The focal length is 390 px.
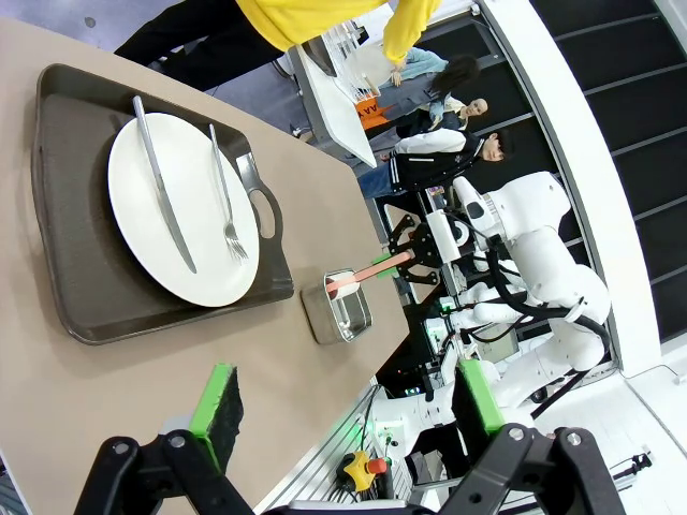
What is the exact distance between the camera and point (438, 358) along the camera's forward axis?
2.104 m

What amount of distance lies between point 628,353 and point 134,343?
16.174ft

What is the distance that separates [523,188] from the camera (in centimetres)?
57.5

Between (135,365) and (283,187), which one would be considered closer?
(135,365)

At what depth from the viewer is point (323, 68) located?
144.2 centimetres

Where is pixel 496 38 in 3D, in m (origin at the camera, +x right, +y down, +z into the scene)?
(1.982, -2.892, 4.145)

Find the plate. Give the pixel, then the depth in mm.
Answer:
(184,209), 442 mm

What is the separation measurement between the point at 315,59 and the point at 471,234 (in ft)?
3.736

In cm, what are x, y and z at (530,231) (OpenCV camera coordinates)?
(30.8, -5.3, 58.5)

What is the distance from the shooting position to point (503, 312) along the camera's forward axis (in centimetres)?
198.9

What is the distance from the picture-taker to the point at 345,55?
1763 mm

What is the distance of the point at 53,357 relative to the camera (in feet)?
0.815

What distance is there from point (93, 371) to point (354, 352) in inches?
22.52

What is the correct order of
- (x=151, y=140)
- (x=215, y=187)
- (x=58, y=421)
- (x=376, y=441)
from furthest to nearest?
(x=376, y=441) → (x=215, y=187) → (x=151, y=140) → (x=58, y=421)

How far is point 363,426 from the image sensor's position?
1030 millimetres

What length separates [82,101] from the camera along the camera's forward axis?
13.18 inches

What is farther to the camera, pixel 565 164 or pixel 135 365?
pixel 565 164

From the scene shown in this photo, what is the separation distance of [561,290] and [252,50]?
1.098 m
